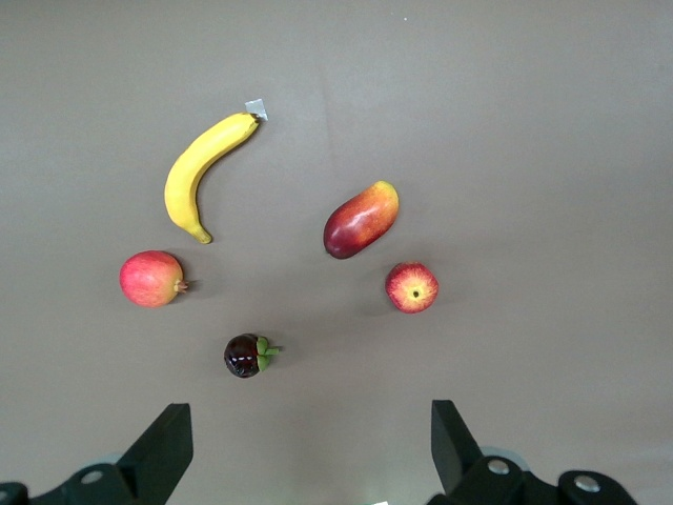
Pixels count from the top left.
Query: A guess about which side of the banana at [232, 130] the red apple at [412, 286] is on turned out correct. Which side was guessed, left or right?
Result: right
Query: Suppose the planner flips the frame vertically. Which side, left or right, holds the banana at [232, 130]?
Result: left
